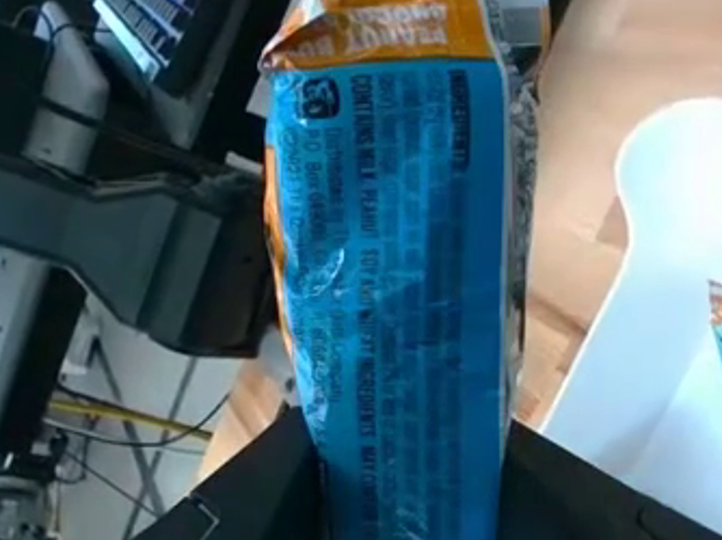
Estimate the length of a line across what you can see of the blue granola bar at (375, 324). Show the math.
Actual size ≈ 2.8 cm
Edges: (284, 319), (519, 334)
Size in the image = √((519 − 284)² + (334 − 319)²) = 235 px
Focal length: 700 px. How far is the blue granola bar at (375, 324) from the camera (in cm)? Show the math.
Distance from the camera = focal length × actual size ÷ size in the image = 700 × 2.8 ÷ 235 = 8.3 cm
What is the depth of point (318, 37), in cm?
7.8
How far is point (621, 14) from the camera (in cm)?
32.4
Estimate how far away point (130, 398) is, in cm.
341.1
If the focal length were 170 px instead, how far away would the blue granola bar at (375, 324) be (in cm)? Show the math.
Distance from the camera = focal length × actual size ÷ size in the image = 170 × 2.8 ÷ 235 = 2.0 cm
